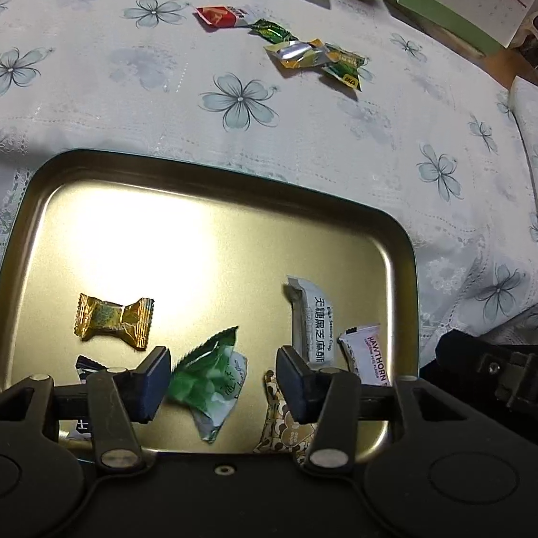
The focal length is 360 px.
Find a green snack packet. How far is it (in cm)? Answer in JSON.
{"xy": [211, 385], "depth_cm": 22.0}
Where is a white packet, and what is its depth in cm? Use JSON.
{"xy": [313, 323], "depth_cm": 24.3}
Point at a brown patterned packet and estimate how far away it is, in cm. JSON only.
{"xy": [280, 423], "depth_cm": 22.1}
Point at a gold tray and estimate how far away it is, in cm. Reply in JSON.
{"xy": [137, 228], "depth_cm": 25.9}
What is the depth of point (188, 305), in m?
0.25
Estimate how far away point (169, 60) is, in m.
0.32
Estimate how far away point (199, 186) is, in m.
0.27
